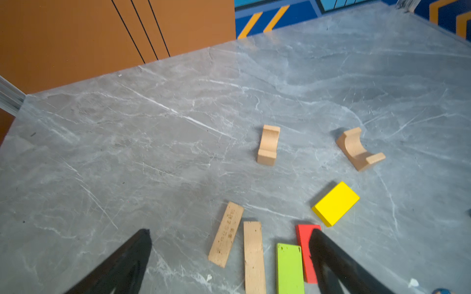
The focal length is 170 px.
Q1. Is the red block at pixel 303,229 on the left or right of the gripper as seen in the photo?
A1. Right.

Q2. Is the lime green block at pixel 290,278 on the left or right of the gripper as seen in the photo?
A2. Right.

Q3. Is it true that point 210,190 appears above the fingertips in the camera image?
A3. Yes.

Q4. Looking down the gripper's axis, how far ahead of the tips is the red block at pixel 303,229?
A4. 8.9 centimetres.

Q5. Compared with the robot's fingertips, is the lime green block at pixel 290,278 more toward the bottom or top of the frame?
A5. Bottom.

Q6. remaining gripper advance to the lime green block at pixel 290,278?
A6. 4.8 centimetres.

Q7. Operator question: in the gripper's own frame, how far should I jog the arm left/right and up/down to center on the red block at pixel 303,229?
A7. Right: 10.2 centimetres, down: 10.9 centimetres.

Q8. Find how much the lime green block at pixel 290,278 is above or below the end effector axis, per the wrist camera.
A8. Down: 13.7 centimetres.

